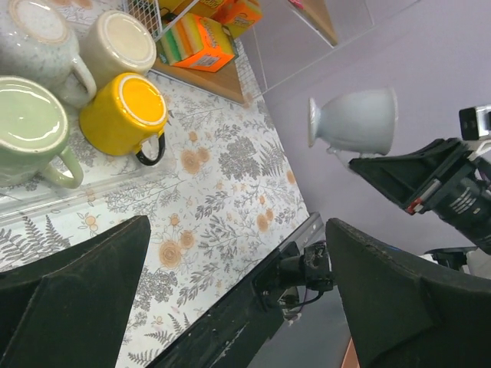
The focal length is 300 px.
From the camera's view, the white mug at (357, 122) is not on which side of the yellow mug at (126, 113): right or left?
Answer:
Left.
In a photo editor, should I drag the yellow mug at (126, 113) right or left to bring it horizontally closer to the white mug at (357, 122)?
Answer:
Right.
